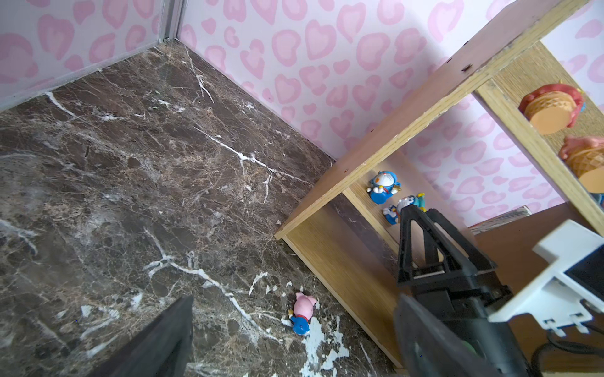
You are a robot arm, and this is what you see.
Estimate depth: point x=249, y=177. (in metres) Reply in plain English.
From where the picture was taken, point x=249, y=177 is about 0.409 metres away.
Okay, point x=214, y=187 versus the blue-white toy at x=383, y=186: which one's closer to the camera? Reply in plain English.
In the comparison between point x=214, y=187 and the blue-white toy at x=383, y=186, the closer to the camera is the blue-white toy at x=383, y=186.
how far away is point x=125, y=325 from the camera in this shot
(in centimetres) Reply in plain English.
Point x=125, y=325 has a depth from the camera of 21.8 centimetres.
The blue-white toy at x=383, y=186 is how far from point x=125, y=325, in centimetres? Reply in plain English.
Point x=125, y=325 and the blue-white toy at x=383, y=186 are 32.2 centimetres apart.
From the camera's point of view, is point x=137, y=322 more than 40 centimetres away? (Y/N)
N.
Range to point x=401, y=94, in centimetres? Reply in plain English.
Along the camera's viewing axis, point x=401, y=94 is 52.4 centimetres out.
